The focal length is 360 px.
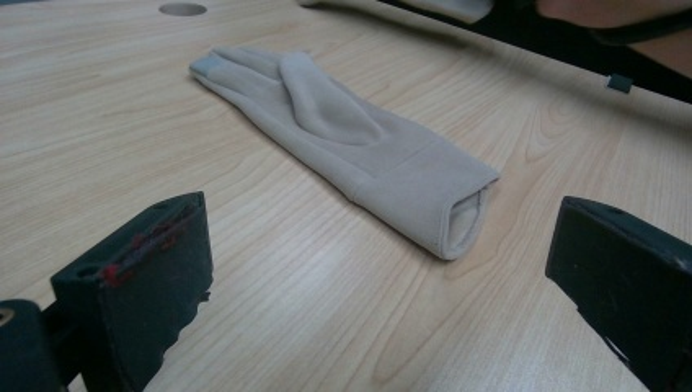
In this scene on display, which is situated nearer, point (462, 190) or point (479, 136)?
point (462, 190)

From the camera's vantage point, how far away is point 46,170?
0.184 metres

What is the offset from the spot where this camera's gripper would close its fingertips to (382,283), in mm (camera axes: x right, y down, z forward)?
(7, 31, 44)

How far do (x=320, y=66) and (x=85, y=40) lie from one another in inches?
8.09

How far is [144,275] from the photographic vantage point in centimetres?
6.3

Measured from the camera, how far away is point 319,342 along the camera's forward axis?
0.134 metres

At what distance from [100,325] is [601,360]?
0.172m

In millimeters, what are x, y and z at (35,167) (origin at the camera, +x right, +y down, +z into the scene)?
(-164, -15, 185)

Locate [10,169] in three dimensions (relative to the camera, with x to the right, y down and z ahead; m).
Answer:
(-0.174, -0.014, 0.182)

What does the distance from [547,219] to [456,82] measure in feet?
0.566

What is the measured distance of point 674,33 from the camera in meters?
0.289

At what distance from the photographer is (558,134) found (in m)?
0.275

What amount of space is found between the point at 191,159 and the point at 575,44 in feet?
1.420

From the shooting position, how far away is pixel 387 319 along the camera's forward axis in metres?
0.144

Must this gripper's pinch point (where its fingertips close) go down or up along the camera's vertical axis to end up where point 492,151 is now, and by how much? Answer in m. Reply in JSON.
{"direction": "up", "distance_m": 0.039}

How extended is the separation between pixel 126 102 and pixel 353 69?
18.4cm

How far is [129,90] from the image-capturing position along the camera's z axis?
0.826ft

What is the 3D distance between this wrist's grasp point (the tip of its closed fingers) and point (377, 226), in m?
0.070

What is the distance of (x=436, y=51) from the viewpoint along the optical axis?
383 mm

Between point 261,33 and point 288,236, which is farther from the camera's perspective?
point 261,33

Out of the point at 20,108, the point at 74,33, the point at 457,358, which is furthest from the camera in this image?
the point at 74,33

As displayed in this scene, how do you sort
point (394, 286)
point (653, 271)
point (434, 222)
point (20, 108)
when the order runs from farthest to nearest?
1. point (20, 108)
2. point (434, 222)
3. point (394, 286)
4. point (653, 271)

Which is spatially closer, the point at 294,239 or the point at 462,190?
the point at 294,239

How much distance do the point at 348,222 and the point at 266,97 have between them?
0.440 ft

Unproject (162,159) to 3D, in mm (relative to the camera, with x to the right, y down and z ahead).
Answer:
(-105, -21, 202)

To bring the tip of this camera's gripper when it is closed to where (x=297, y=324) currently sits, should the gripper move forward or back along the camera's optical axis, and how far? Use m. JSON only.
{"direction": "forward", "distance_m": 0.025}

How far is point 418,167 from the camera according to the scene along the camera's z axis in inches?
8.65
